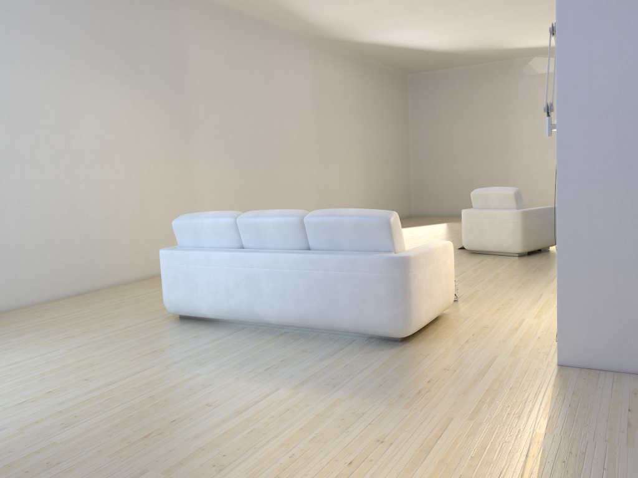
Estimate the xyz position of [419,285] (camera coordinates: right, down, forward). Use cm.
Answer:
(63, 30, 348)

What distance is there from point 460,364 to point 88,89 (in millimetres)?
4797

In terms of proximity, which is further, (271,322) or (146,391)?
(271,322)

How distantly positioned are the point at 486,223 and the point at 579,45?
4326 mm

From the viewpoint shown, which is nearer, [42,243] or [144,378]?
[144,378]

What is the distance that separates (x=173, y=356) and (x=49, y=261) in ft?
8.84

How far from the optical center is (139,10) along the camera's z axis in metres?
6.39

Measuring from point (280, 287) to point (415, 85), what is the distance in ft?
36.6

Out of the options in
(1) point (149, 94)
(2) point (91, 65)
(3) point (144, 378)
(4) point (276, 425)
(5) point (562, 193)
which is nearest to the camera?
(4) point (276, 425)

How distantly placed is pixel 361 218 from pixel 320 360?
3.03 feet

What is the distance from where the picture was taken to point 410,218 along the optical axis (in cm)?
1359

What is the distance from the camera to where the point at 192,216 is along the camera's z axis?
428cm

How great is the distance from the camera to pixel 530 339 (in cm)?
345

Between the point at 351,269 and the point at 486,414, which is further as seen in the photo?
the point at 351,269

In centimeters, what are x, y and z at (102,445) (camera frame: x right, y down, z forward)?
(-90, 86, 230)

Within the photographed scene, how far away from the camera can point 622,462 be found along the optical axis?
6.47ft

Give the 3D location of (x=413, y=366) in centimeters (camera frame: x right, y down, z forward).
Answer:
(52, 71, 306)

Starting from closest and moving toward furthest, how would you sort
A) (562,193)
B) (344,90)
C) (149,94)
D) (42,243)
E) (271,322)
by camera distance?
(562,193) < (271,322) < (42,243) < (149,94) < (344,90)

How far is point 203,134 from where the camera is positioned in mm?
7360

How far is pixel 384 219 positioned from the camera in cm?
345

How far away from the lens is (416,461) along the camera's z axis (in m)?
2.05

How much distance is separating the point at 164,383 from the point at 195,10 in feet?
18.7

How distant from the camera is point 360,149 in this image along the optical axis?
37.9ft
